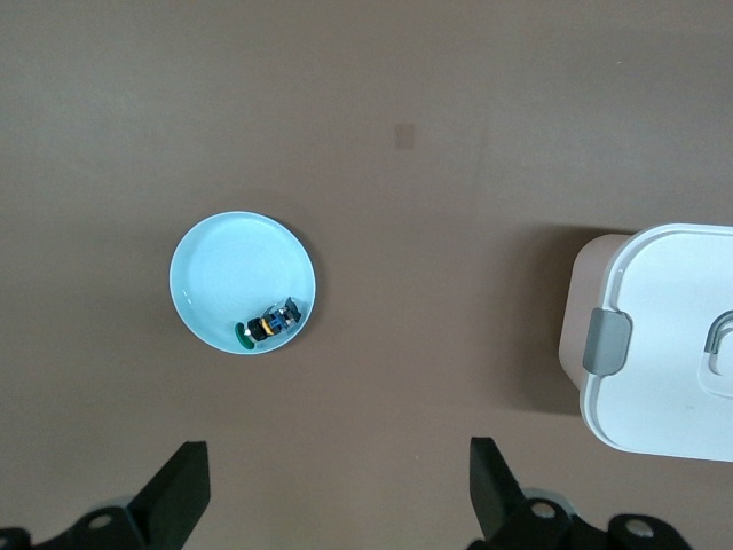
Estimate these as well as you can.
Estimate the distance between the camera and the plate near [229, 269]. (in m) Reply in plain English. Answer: 0.570 m.
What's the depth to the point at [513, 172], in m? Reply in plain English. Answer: Around 0.543 m.
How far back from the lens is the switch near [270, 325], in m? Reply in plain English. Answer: It's 0.558 m away.
